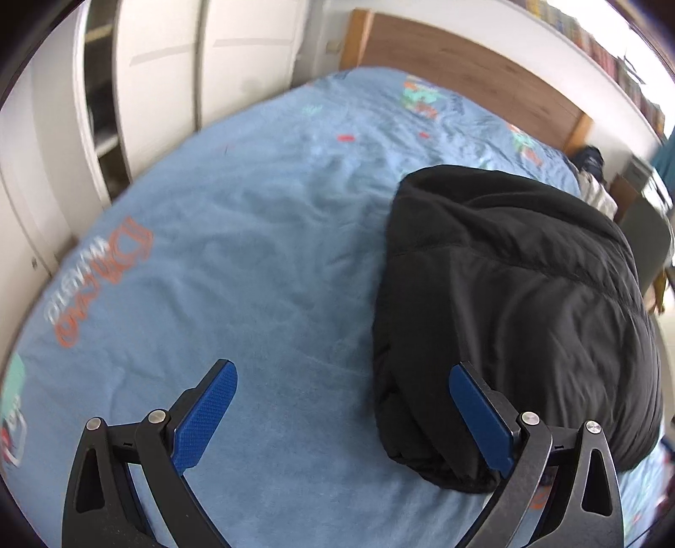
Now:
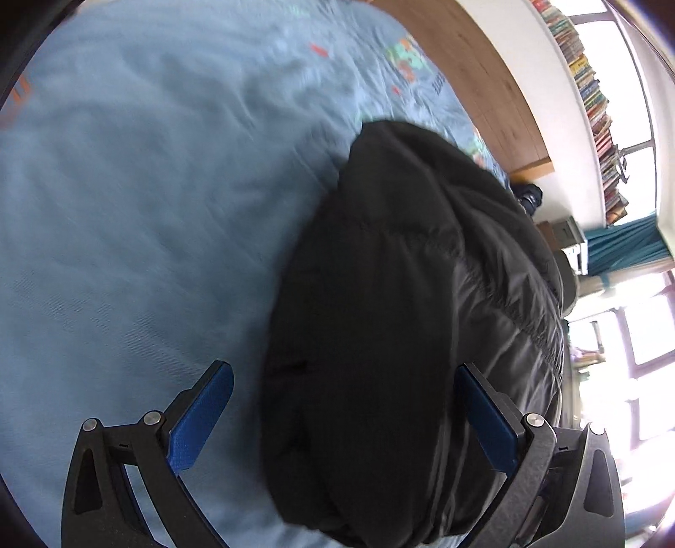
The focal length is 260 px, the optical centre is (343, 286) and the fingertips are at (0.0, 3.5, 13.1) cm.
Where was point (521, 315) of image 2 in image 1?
[546, 264]
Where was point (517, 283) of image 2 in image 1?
[530, 243]
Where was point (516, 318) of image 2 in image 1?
[540, 267]
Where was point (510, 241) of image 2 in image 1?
[530, 214]
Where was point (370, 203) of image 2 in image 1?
[401, 238]
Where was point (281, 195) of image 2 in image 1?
[361, 257]
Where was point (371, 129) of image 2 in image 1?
[400, 187]
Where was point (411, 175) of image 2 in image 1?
[423, 209]
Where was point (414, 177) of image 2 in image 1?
[425, 209]
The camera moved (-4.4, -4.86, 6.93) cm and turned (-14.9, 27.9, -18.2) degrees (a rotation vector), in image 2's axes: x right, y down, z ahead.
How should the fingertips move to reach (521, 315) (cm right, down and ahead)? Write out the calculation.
In image 1: (546, 264)
Lens distortion: too large to triangulate
Depth by eye ~ 14.3 cm
Right of the camera ~ 11.9 cm
Down from the camera ~ 2.0 cm
Offset = (right, down, depth) - fingertips = (11.9, 2.0, 14.3) - (0.0, 3.5, 13.1) = (11.9, -1.5, 1.2) cm
Would closing now pinch that exact spot? no
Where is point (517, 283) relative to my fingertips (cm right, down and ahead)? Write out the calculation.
In image 1: (530, 243)
Lens distortion: too large to triangulate
Depth by eye ~ 14.6 cm
Right of the camera ~ 11.7 cm
Down from the camera ~ -0.1 cm
Offset = (right, down, depth) - fingertips = (11.7, -0.1, 14.6) - (0.0, 3.5, 13.1) = (11.7, -3.6, 1.5) cm
Would closing now pinch that exact spot? no
